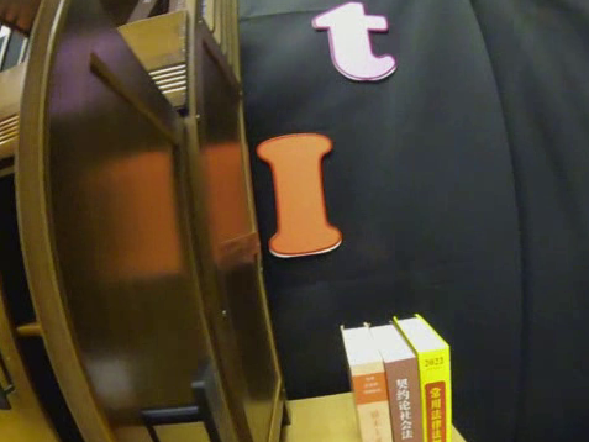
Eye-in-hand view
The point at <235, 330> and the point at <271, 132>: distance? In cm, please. About 65.1 cm
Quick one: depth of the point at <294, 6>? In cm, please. About 100.1 cm
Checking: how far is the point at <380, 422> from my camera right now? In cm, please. About 46.4 cm
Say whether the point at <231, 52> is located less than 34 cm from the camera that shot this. No
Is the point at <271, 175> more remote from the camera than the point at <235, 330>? Yes
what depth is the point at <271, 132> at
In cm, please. About 97.8 cm
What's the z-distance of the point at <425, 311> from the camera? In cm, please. About 97.0 cm
